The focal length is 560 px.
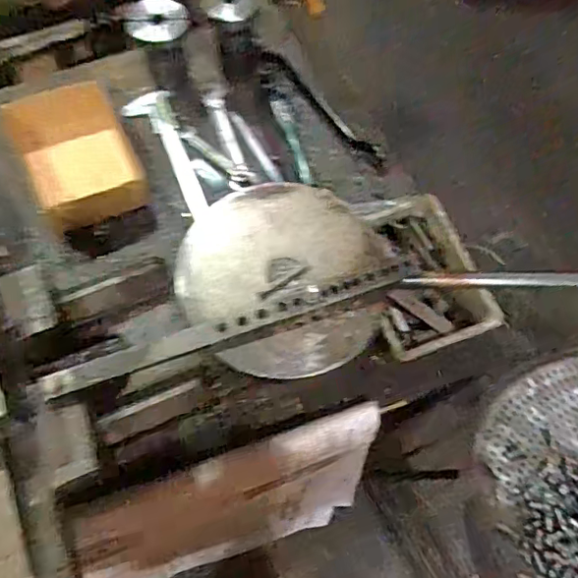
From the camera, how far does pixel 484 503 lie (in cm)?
66.9

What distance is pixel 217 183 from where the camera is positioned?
700mm

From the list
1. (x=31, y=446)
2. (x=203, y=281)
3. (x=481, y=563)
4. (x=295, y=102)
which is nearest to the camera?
(x=31, y=446)

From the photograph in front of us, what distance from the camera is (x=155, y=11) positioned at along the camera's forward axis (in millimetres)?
673

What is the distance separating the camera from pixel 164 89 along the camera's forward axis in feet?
2.465

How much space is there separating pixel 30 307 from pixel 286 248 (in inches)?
9.16

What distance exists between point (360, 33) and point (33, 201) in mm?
457

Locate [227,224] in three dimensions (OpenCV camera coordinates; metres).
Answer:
(-0.058, -0.061, 0.528)

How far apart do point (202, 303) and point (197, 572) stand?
2.851ft

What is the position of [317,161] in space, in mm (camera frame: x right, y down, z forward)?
(37, -166, 733)

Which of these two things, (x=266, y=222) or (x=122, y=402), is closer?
(x=122, y=402)

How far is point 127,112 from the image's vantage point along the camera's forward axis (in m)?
0.734

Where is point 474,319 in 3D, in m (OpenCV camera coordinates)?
(0.203, 0.034, 0.615)

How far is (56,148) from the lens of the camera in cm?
71.0

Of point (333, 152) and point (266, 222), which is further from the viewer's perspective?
point (333, 152)

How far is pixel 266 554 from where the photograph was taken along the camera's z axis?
1.202 metres

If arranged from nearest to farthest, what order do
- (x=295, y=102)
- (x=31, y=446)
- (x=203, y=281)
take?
1. (x=31, y=446)
2. (x=203, y=281)
3. (x=295, y=102)

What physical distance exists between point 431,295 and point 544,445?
0.250 metres

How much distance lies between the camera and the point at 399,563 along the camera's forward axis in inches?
46.97

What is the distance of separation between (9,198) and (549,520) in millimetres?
744

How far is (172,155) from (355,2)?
299 millimetres

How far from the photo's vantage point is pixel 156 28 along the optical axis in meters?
0.685

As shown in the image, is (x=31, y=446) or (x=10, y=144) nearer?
(x=31, y=446)
